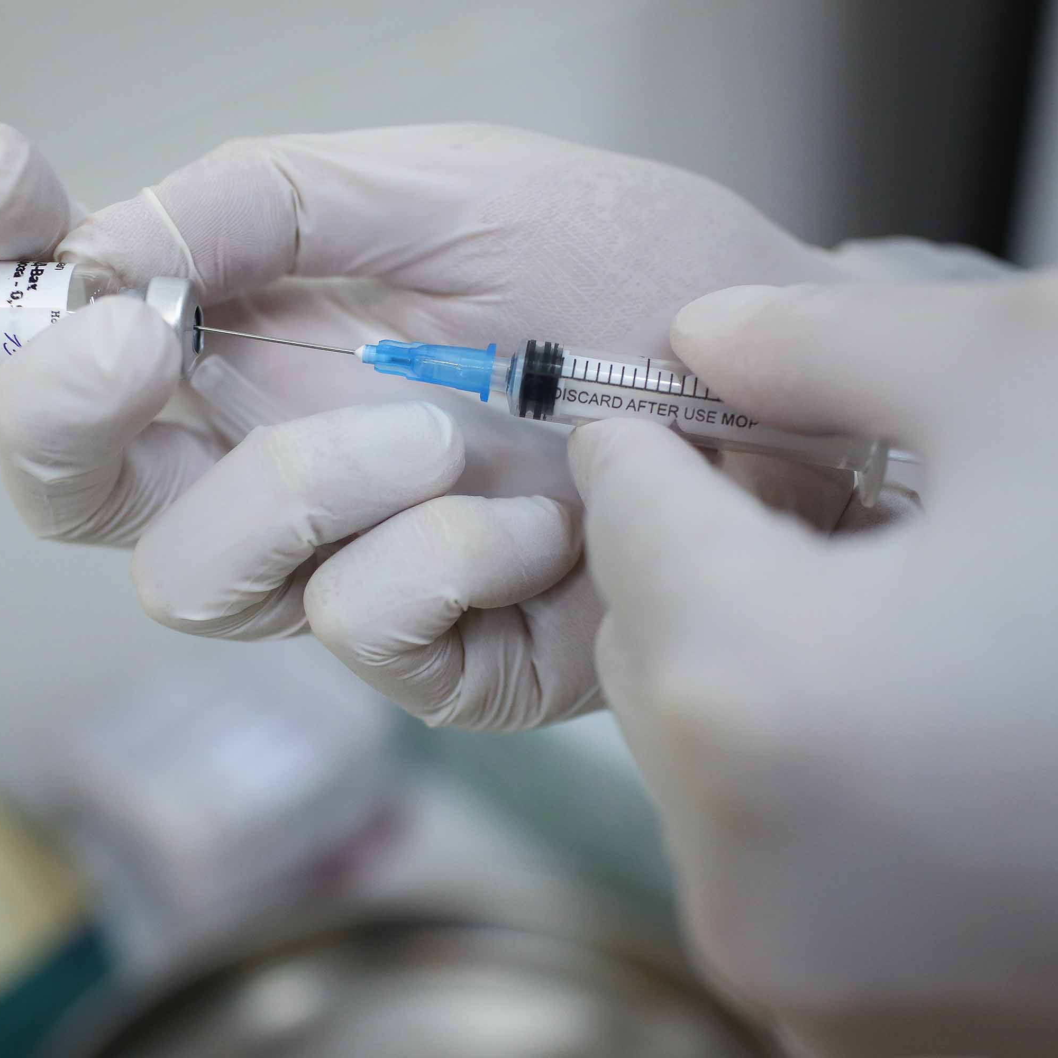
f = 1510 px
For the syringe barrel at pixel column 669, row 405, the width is 0.9 cm.
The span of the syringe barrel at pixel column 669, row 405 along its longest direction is 5.9 cm.
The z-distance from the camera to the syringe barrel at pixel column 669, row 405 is 23.1 cm.
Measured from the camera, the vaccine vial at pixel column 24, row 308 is 21.6 cm away.
